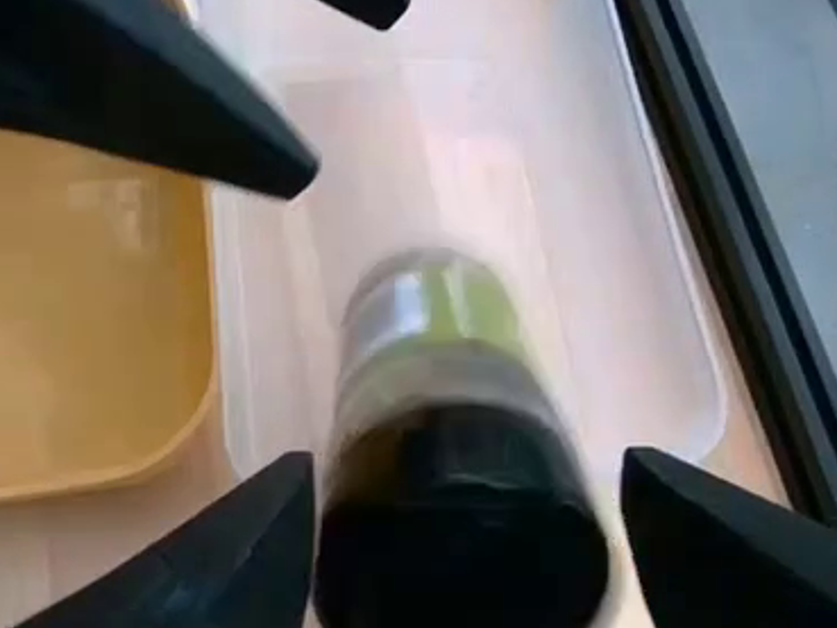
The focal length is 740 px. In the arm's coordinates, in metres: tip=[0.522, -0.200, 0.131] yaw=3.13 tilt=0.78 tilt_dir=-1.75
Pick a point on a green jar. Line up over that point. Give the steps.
Green jar: pixel (459, 484)
Spot straight below the gripper: (466, 490)
Offset right in the picture ≈ -0.004 m
Offset up in the picture ≈ -0.002 m
Picture right, in the arm's axes = (cos(yaw), sin(yaw)) = (cos(3.13), sin(3.13)) = (-1.000, 0.012)
Picture up, in the arm's axes = (-sin(yaw), cos(yaw)) = (-0.012, -1.000)
Move = offset right × picture right + offset up × picture up = -0.004 × (-1.000, 0.012) + (-0.002) × (-0.012, -1.000) = (0.004, 0.002) m
New position = tip + move = (0.522, -0.200) + (0.004, 0.002) = (0.526, -0.198) m
Length of the move = √(0.004² + 0.002²) = 0.004 m
Already lined up (within 0.02 m)? 0.004 < 0.02, so yes
